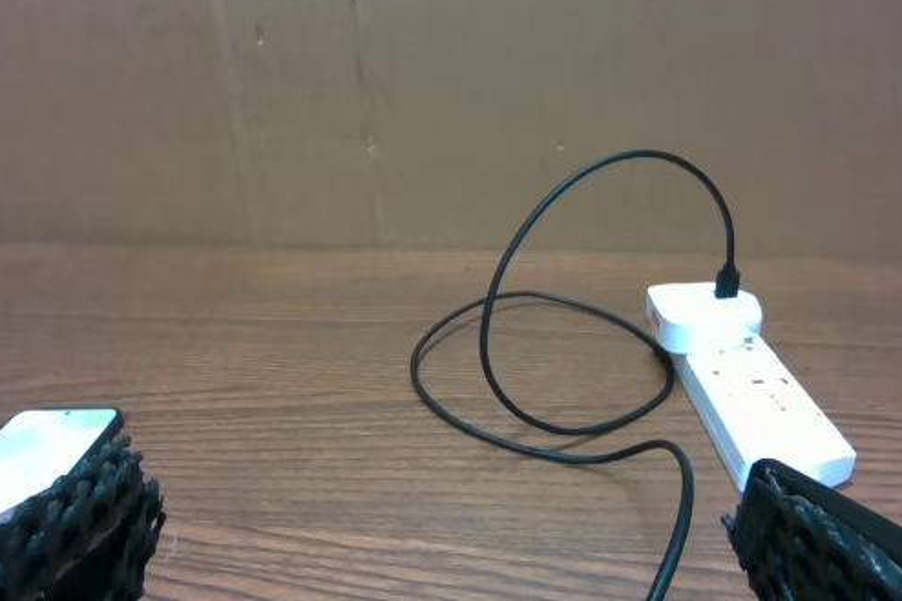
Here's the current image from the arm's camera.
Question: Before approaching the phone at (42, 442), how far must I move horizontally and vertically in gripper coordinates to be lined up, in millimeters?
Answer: left 264 millimeters, then down 183 millimeters

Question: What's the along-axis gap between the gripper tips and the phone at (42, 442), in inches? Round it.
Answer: 9 inches

